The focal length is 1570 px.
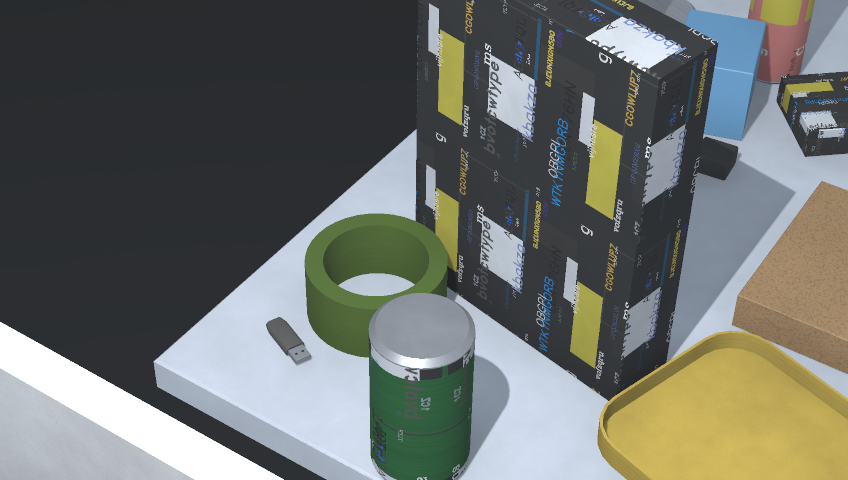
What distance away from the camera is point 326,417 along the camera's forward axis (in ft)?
3.512

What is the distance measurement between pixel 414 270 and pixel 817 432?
12.24 inches

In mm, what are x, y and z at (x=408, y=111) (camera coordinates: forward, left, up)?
(2433, 24, 200)

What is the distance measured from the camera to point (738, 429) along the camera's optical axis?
1.063 m

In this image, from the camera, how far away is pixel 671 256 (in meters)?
1.028

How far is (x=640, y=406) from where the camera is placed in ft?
3.535

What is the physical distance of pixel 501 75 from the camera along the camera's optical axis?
1.004m

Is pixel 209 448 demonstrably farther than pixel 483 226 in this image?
No

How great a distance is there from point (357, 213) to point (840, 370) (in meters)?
0.385

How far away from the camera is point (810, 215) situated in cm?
118.9

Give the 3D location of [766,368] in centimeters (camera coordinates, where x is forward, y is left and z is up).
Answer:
(110.6, -24.2, -9.1)

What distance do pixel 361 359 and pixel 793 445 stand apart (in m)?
0.303

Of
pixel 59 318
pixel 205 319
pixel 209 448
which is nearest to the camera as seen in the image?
pixel 209 448

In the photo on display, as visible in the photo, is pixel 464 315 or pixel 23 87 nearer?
pixel 464 315

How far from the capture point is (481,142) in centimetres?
105.3

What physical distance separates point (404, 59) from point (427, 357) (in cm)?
163.6

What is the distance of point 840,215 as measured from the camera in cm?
118.9

